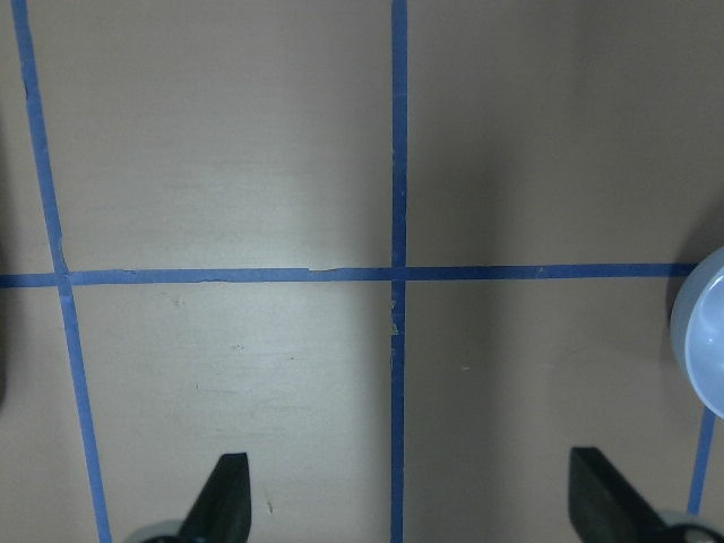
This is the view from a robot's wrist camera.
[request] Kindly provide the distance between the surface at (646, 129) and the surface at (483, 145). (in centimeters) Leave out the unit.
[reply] 10.9
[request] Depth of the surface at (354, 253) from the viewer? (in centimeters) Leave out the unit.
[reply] 37.1
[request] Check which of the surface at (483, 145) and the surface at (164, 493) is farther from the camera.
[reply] surface at (164, 493)
